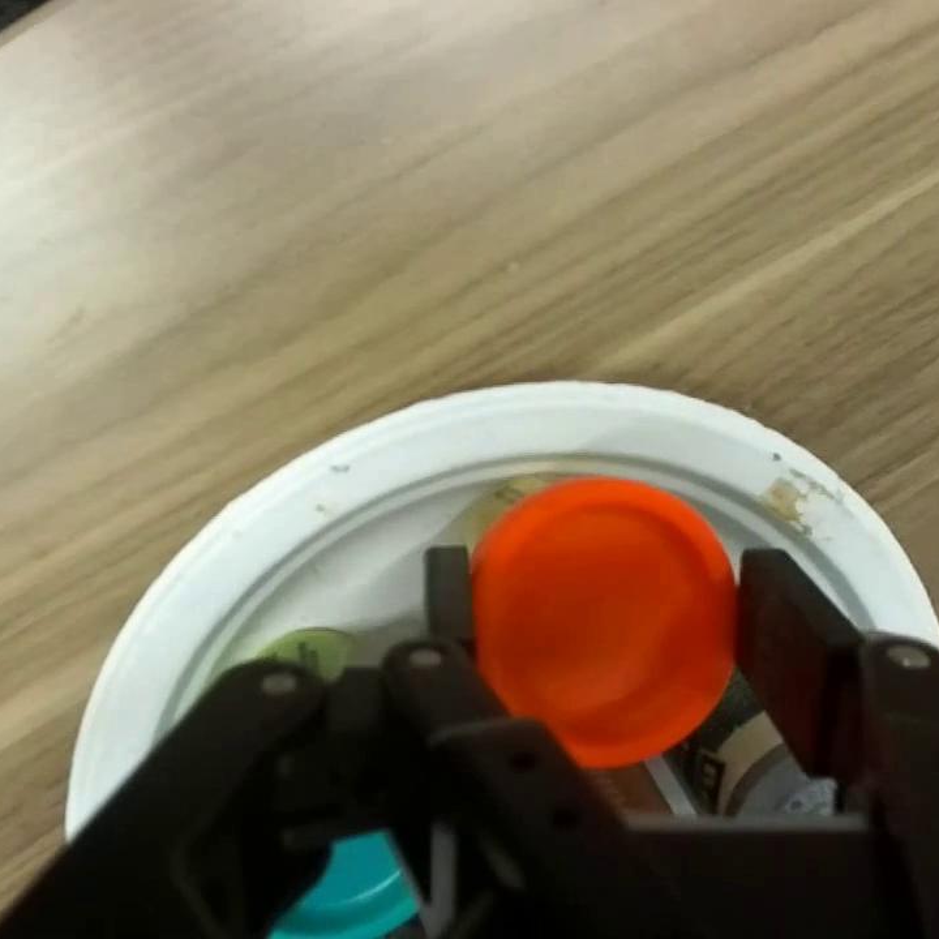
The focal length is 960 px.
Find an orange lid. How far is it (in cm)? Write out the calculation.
Location: (601, 565)
Opposite edges: (603, 479), (603, 766)
Size in the image = 766 - 479 = 287 px
True size ≈ 5.0 cm
Distance from the camera = focal length * true size / size in the image = 960 * 5.0 / 287 = 16.7 cm
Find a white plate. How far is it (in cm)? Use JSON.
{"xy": [300, 562], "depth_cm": 21.3}
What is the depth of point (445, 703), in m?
0.114
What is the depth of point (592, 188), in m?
0.215
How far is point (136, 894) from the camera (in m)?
0.085
